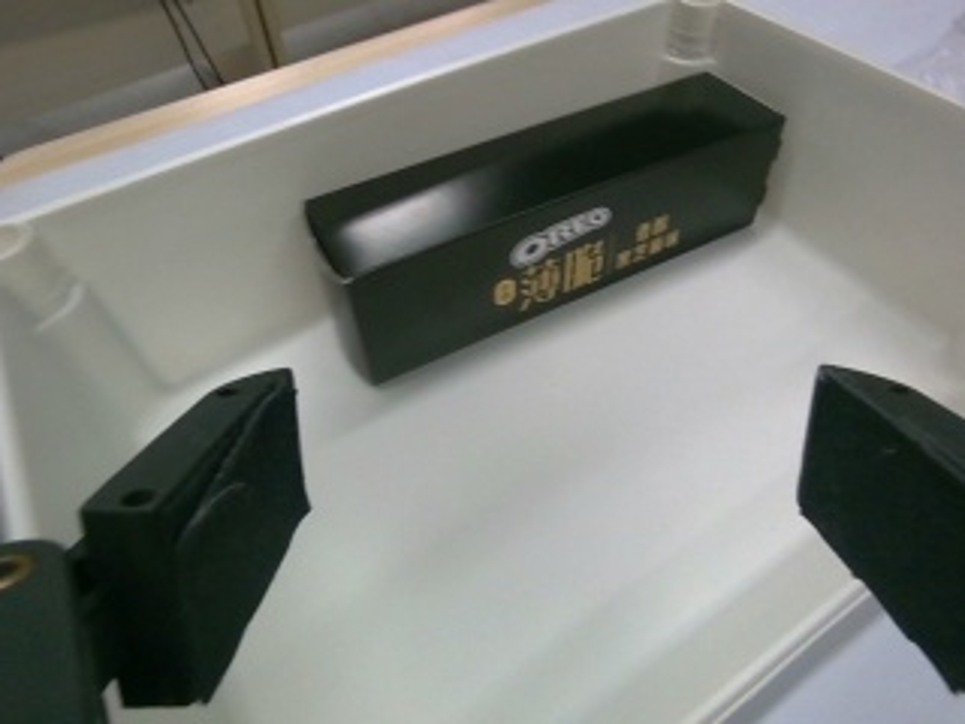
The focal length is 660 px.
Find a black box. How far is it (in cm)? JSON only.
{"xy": [487, 233], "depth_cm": 22.4}
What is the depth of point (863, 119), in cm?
24.2
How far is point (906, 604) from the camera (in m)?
0.08
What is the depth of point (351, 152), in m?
0.24
